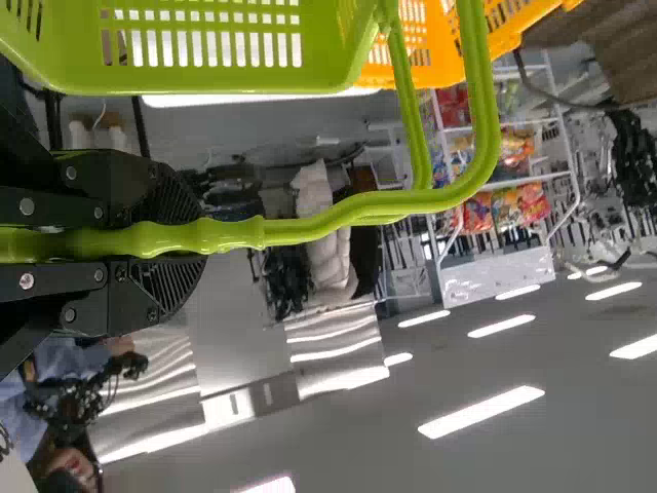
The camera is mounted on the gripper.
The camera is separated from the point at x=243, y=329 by 433.1 cm.
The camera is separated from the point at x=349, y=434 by 381.7 cm.
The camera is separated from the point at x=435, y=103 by 177.7 cm.
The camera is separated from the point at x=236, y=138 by 315.2 cm.
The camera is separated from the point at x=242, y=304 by 436.7 cm.
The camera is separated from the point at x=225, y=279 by 436.7 cm.
